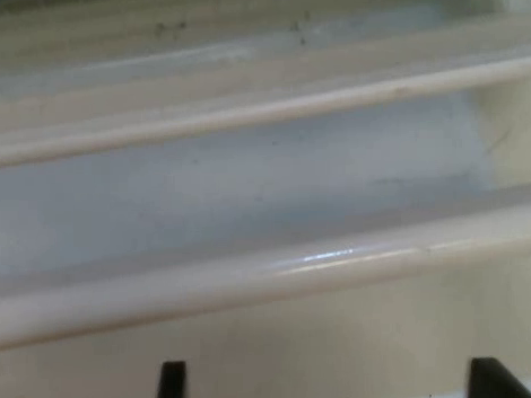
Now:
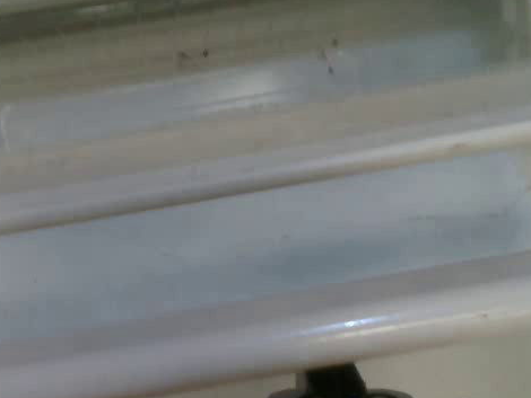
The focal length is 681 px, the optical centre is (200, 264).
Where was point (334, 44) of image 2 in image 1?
[307, 16]
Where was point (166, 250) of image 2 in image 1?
[144, 213]
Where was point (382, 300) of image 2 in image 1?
[337, 236]
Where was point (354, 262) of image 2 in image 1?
[322, 223]
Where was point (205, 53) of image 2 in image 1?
[182, 25]
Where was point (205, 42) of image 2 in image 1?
[182, 14]
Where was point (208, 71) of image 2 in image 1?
[185, 43]
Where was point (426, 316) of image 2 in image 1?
[376, 250]
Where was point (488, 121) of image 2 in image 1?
[429, 66]
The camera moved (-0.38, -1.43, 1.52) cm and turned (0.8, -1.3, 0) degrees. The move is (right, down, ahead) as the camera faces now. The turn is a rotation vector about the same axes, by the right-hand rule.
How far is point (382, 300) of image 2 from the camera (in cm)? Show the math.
Same point in image 1: (337, 236)
Lens distortion: small
Corrected for the turn = (337, 236) rotated by (-0.8, 1.3, 0) degrees = (353, 245)
Shift in y = 245 - 300 = -55 px
Pixels from centre = 245 - 264 = -19 px
Depth = (focal length · move down - pixels from centre · move ahead) / shift = (681 · (-1.43) - (-19) · 1.52) / (-55) = (-973.83 - (-28.88)) / (-55) = -944.95 / (-55) = 17.2 cm
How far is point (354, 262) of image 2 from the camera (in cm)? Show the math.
Same point in image 1: (322, 223)
Lens distortion: small
Corrected for the turn = (322, 223) rotated by (-0.8, 1.3, 0) degrees = (338, 232)
Shift in y = 232 - 262 = -30 px
Pixels from centre = 232 - 264 = -32 px
Depth = (focal length · move down - pixels from centre · move ahead) / shift = (681 · (-1.43) - (-32) · 1.52) / (-30) = (-973.83 - (-48.64)) / (-30) = -925.19 / (-30) = 30.8 cm
